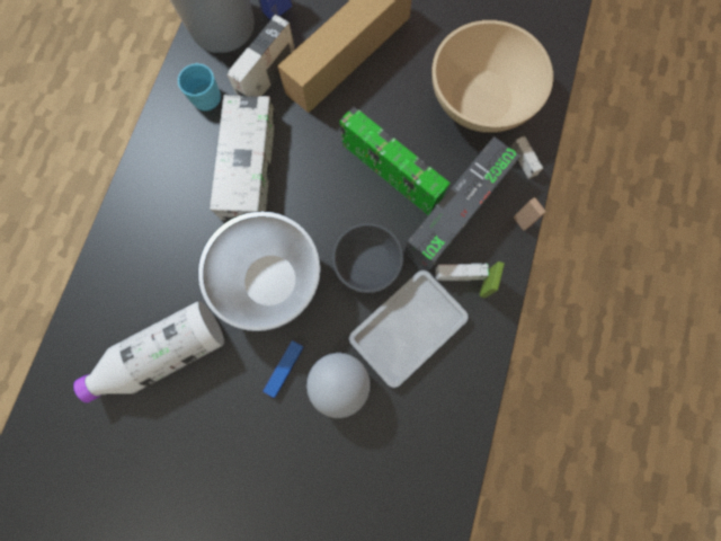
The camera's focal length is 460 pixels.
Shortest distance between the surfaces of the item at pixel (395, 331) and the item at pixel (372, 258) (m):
0.015
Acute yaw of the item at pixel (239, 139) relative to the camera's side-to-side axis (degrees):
87
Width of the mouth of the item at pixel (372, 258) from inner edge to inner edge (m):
0.084
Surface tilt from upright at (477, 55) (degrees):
40
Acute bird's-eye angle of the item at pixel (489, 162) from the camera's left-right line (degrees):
51
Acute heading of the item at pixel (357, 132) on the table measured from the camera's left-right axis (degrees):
41
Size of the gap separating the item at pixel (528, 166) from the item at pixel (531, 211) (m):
0.055
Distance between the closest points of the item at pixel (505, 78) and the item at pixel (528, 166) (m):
0.019
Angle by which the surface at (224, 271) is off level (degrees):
55
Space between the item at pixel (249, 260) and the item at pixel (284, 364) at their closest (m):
0.032
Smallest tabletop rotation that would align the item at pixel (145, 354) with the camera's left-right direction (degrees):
29
